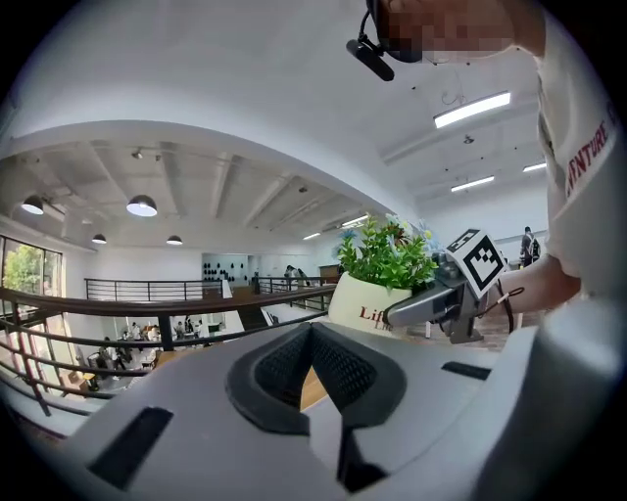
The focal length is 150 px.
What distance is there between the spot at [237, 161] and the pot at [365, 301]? About 3.83 m.
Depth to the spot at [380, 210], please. About 2.49 m.
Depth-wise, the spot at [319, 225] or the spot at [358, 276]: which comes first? The spot at [358, 276].
